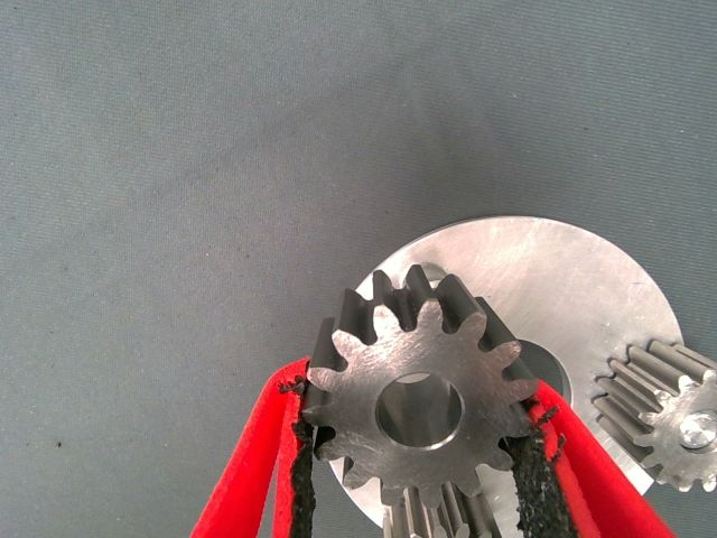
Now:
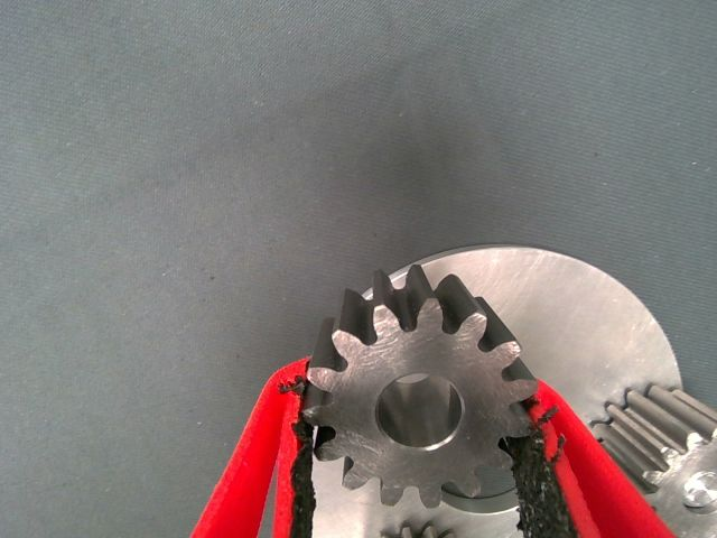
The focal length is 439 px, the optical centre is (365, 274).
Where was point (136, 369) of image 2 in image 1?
[186, 338]
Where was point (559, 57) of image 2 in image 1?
[545, 43]
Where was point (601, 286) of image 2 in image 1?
[595, 248]
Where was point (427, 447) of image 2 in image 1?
moved
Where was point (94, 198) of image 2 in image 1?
[148, 192]
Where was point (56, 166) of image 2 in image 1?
[117, 167]
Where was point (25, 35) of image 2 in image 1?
[92, 62]
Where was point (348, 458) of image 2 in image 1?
on the gripper
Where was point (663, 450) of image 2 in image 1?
[656, 392]
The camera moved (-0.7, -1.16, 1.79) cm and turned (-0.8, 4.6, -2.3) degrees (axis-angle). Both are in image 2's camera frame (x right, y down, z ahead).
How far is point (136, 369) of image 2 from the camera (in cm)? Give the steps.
Same point in image 1: (186, 338)
Lens distortion: small
Without the rotation = (186, 338) rotated by (0.8, -4.6, 2.3) degrees = (141, 326)
Shift in y = 326 - 369 = -43 px
Pixels from centre = 326 - 274 = 52 px
Depth = (focal length × move down - pixels from centre × move ahead) / shift = (439 × (-1.16) - 52 × 1.79) / (-43) = (-509.24 - 93.08) / (-43) = -602.32 / (-43) = 14.0 cm
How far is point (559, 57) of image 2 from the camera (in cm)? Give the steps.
Same point in image 1: (545, 43)
Lens distortion: small
Without the rotation = (545, 43) rotated by (0.8, -4.6, 2.3) degrees = (515, 49)
Shift in x = 515 - 559 = -44 px
Pixels from centre = 515 - 365 = 150 px
Depth = (focal length × move right - pixels from centre × move ahead) / shift = (439 × (-0.7) - 150 × 1.79) / (-44) = (-307.3 - 268.5) / (-44) = -575.8 / (-44) = 13.1 cm
